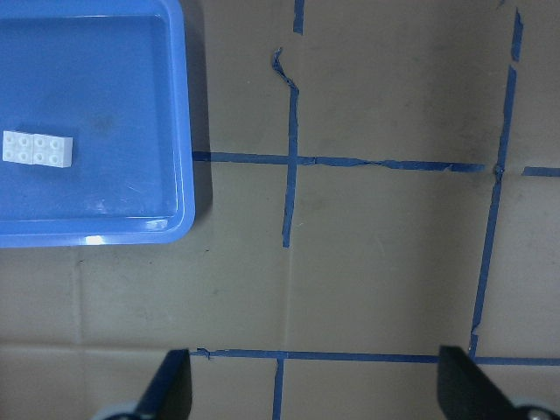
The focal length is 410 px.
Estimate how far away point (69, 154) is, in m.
0.441
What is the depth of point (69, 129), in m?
0.443
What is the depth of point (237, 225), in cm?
46.7
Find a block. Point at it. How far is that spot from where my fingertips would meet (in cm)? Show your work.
Where the fingertips would meet: pixel (311, 356), depth ≈ 16.0 cm
Block: pixel (16, 143), depth ≈ 42.6 cm
Ahead = object depth - fingertip depth = 42.6 - 16.0 = 26.6 cm
Right of the fingertips ≈ -29.1 cm
Down from the fingertips ≈ -12.7 cm
Straight-line distance = √(ahead² + right² + down²) = √(26.6² + (-29.1)² + (-12.7)²) = 41.4 cm
